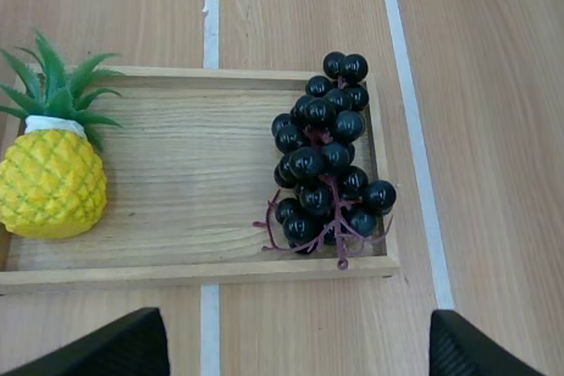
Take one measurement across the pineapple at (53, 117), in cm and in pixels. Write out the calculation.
Actual size: about 11.6 cm
Opposite edges: (53, 48), (53, 237)
Size in pixels = 237 - 48 = 189 px
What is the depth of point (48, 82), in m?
0.30
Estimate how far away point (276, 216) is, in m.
0.32
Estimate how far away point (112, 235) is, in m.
0.32
